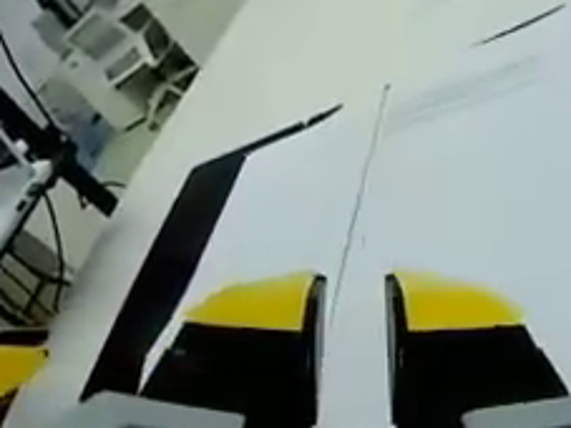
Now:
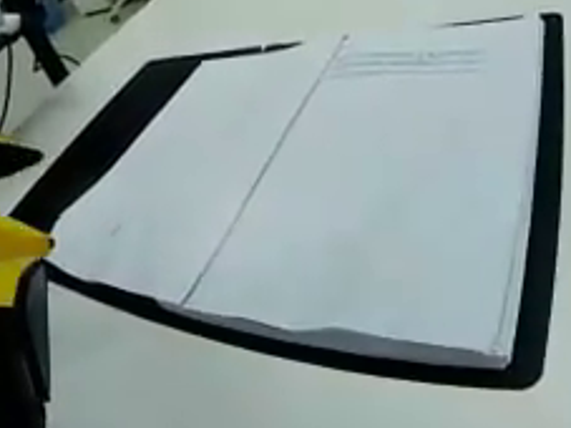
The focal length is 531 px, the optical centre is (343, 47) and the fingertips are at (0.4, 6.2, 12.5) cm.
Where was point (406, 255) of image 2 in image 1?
[529, 310]
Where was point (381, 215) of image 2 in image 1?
[487, 272]
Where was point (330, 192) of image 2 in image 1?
[425, 261]
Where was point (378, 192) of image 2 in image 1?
[476, 247]
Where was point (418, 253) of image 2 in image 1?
[542, 303]
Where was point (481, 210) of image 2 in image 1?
out of view
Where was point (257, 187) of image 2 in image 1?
[344, 275]
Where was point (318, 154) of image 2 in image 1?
[398, 223]
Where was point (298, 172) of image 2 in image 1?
[382, 248]
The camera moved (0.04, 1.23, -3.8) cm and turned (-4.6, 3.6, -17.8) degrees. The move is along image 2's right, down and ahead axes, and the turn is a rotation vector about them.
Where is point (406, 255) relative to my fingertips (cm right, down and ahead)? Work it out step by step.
In image 1: (529, 310)
Lens distortion: too large to triangulate
Depth ≈ 26.4 cm
Right of the camera ≈ 3.3 cm
Down from the camera ≈ 11.0 cm
Offset = (right, down, depth) - fingertips = (3.3, 11.0, 26.4) - (0.4, 6.2, 12.5) = (2.9, 4.8, 13.9) cm
Between the fingers? no
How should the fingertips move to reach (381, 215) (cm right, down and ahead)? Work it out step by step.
In image 1: (487, 272)
Lens distortion: too large to triangulate
Depth ≈ 29.5 cm
Right of the camera ≈ 2.2 cm
Down from the camera ≈ 9.7 cm
Offset = (right, down, depth) - fingertips = (2.2, 9.7, 29.5) - (0.4, 6.2, 12.5) = (1.8, 3.5, 17.0) cm
Between the fingers? no
